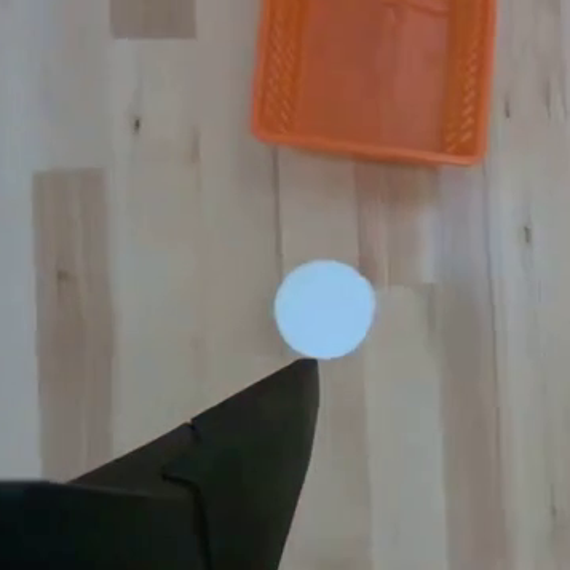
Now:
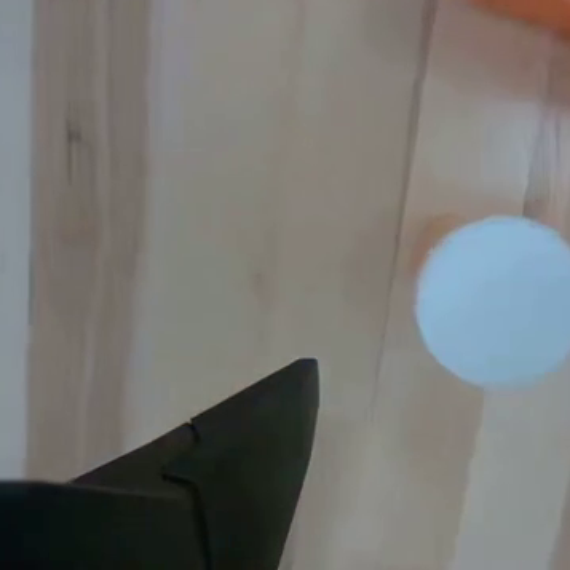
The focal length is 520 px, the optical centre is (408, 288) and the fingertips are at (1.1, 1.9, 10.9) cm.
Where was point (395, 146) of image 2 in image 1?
[268, 240]
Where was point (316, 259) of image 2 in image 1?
[230, 322]
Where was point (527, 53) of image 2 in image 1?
[339, 174]
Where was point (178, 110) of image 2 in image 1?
[129, 246]
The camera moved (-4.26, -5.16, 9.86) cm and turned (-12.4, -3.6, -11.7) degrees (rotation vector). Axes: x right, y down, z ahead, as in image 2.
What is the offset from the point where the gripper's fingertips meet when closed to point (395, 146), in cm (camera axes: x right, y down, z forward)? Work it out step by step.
In image 1: (268, 240)
Lens distortion: small
Without the rotation = (268, 240) rotated by (12.4, 3.6, 11.7) degrees = (321, 99)
Disparity in x = 321 − 395 = -74 px
Pixels from centre = 321 − 408 = -87 px
Depth = (focal length × move right − pixels from centre × move ahead) / disparity = (520 × (-4.26) − (-87) × 9.86) / (-74) = (-2215.2 − (-857.82)) / (-74) = -1357.38 / (-74) = 18.3 cm
Right of the camera = (x − centre x) × depth / focal length = (395 − 408) × 18.3 / 520 = -0.5 cm
Down from the camera = (y − centre y) × depth / focal length = (146 − 288) × 18.3 / 520 = -5.0 cm
Offset = (right, down, depth) − fingertips = (-0.5, -5.0, 18.3) − (1.1, 1.9, 10.9) = (-1.6, -6.9, 7.4) cm
If I closed now, would that point be between the fingertips? no
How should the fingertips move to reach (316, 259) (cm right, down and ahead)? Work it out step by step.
In image 1: (230, 322)
Lens distortion: small
Without the rotation = (230, 322) rotated by (12.4, 3.6, 11.7) degrees = (271, 176)
Disparity in y = 176 − 259 = -83 px
Pixels from centre = 176 − 288 = -112 px
Depth = (focal length × move down − pixels from centre × move ahead) / disparity = (520 × (-5.16) − (-112) × 9.86) / (-83) = (-2683.2 − (-1104.32)) / (-83) = -1578.88 / (-83) = 19.0 cm
Right of the camera = (x − centre x) × depth / focal length = (316 − 408) × 19.0 / 520 = -3.4 cm
Down from the camera = (y − centre y) × depth / focal length = (259 − 288) × 19.0 / 520 = -1.1 cm
Offset = (right, down, depth) − fingertips = (-3.4, -1.1, 19.0) − (1.1, 1.9, 10.9) = (-4.5, -3.0, 8.1) cm
If I closed now, would that point be between the fingertips? no
